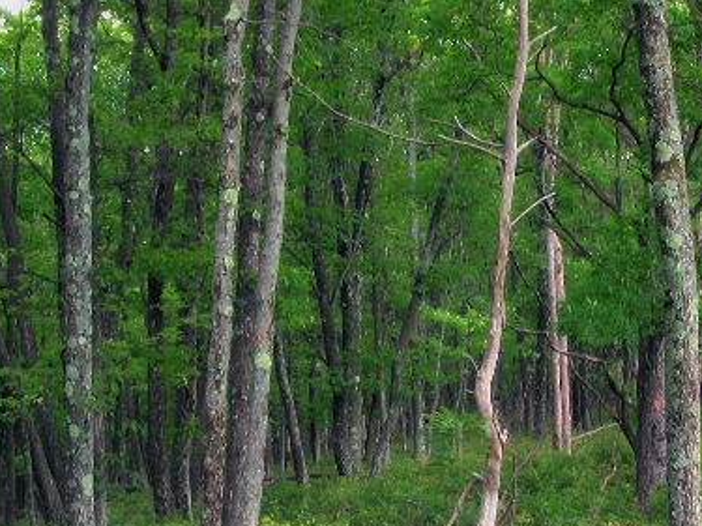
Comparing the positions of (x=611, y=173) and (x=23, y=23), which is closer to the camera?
(x=611, y=173)

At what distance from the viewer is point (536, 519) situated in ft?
54.8

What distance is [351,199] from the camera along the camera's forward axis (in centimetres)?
2628

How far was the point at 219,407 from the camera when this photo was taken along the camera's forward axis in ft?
42.0

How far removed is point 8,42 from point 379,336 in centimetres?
1102

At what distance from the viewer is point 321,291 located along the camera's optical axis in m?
25.3

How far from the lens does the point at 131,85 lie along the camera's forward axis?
22182 mm

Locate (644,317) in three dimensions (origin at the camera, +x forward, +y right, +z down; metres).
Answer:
(15.51, 4.16, 0.77)

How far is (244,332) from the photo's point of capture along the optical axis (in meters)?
14.0

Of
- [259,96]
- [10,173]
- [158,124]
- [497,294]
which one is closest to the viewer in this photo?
[497,294]

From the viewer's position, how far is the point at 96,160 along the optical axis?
2250 cm

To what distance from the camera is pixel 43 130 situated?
25234 millimetres

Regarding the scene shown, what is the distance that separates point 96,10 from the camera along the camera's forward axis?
1463 cm

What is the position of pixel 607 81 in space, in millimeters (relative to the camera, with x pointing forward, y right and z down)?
(16509, 3793, -2654)

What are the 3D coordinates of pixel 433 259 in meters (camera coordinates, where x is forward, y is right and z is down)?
(27.07, 2.02, -0.06)

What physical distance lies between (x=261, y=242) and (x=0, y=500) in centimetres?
2216

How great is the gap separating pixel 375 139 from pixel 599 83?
8.58m

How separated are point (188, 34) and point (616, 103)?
6.73 m

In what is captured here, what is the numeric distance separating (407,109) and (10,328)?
1209cm

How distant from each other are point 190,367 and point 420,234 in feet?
33.0

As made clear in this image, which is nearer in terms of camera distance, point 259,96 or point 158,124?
point 259,96

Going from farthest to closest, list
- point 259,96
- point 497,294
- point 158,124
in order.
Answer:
point 158,124 → point 259,96 → point 497,294

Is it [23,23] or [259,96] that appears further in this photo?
[23,23]
